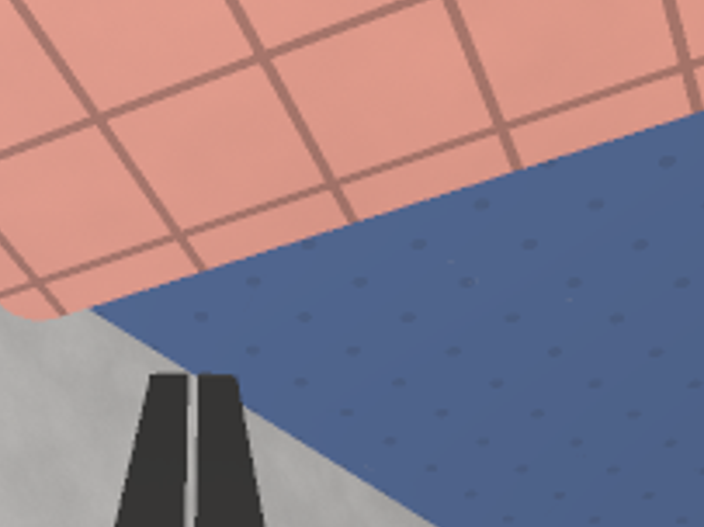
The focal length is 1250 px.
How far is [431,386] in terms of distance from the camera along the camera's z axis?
1.339ft

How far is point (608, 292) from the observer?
381 mm

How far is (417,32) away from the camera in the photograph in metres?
0.309

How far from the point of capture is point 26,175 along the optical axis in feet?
1.092

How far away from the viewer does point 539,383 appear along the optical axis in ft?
1.345
